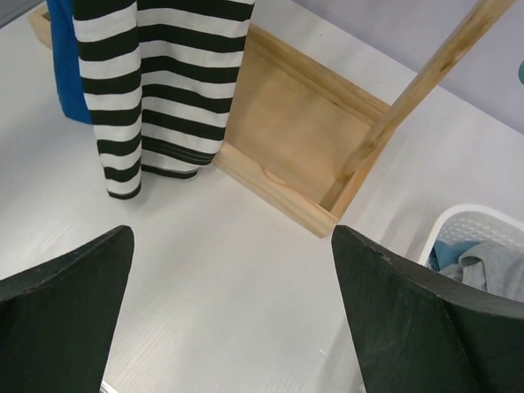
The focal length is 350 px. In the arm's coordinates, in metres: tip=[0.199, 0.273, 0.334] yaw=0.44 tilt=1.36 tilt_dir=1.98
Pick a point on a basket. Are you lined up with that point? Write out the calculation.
Basket: at (466, 222)
Going straight down, the gripper lands at: (206, 318)
Offset right in the picture ≈ 0.343 m
Offset up in the picture ≈ 0.115 m
Picture right, in the arm's axes = (cos(yaw), sin(yaw)) = (cos(0.44), sin(0.44)) = (0.905, 0.426)
Picture up, in the arm's axes = (-sin(yaw), cos(yaw)) = (-0.426, 0.905)
Move = offset right × picture right + offset up × picture up = 0.343 × (0.905, 0.426) + 0.115 × (-0.426, 0.905) = (0.261, 0.250) m
Goal = tip + move = (0.199, 0.273) + (0.261, 0.250) = (0.460, 0.523) m
Length of the move = √(0.261² + 0.250²) = 0.361 m
Lined up (within 0.02 m)? 0.361 ≥ 0.02, so no
